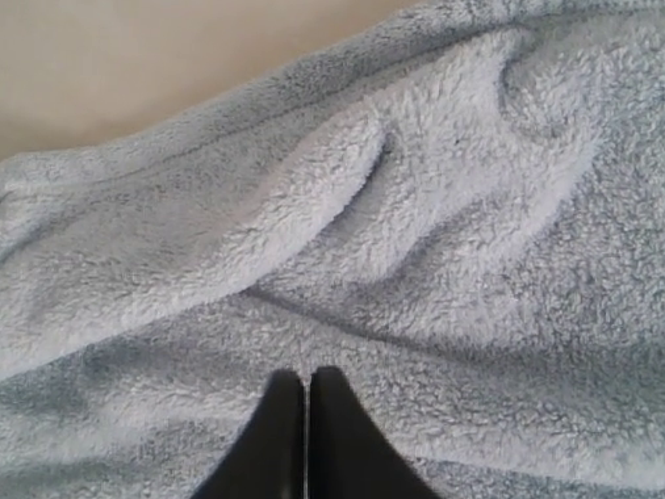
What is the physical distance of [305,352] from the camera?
23.6 cm

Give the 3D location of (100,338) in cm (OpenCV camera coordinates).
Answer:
(-9.4, 3.6, 26.1)

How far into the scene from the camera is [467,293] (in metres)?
0.220

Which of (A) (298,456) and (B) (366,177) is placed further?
(B) (366,177)

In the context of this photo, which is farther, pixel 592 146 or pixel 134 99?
pixel 134 99

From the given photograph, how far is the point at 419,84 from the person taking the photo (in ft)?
0.744

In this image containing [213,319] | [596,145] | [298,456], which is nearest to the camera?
[298,456]

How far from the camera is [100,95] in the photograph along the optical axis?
0.275 metres

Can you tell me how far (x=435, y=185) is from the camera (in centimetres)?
22.5

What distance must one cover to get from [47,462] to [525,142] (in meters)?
0.230

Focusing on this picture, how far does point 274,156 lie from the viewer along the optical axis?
0.812 feet

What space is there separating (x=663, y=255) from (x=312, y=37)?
0.142 metres

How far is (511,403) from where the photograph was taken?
0.213m

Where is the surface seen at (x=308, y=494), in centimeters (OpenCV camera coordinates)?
(-0.4, 3.9, 10.3)

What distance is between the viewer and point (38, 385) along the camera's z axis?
27.8cm

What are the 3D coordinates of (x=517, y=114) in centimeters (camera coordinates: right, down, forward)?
(6.1, -4.5, 21.8)

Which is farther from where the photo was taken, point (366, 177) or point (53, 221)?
point (53, 221)

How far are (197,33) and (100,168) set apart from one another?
0.070 meters

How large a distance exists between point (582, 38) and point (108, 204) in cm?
19.0

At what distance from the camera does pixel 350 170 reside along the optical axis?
23.3 centimetres

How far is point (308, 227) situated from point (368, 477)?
0.163 m

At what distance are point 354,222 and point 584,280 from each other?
0.078 meters

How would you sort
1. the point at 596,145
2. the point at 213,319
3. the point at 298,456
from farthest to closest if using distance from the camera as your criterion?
the point at 213,319, the point at 596,145, the point at 298,456
